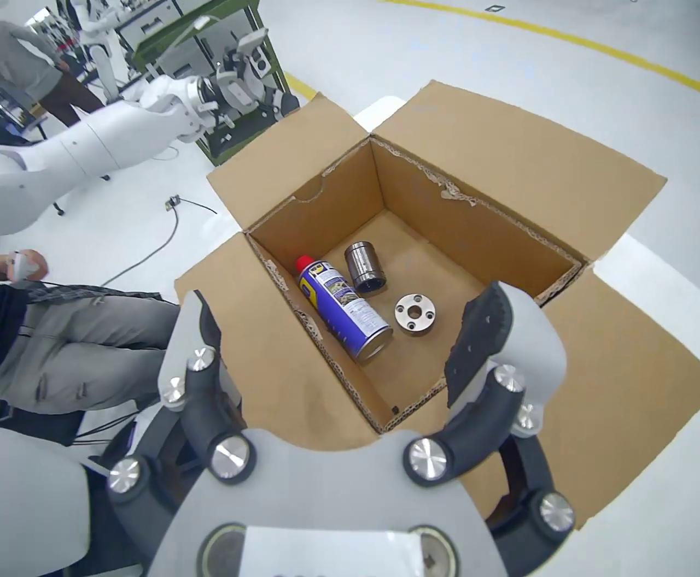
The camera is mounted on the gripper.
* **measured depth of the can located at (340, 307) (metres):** 0.368
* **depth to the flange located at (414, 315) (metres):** 0.398
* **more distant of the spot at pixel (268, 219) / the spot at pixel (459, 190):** spot at pixel (268, 219)
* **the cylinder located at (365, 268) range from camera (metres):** 0.408
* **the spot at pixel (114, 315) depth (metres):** 0.750
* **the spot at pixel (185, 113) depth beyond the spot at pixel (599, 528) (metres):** 0.188
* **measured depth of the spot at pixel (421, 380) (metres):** 0.357
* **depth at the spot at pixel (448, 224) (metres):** 0.356
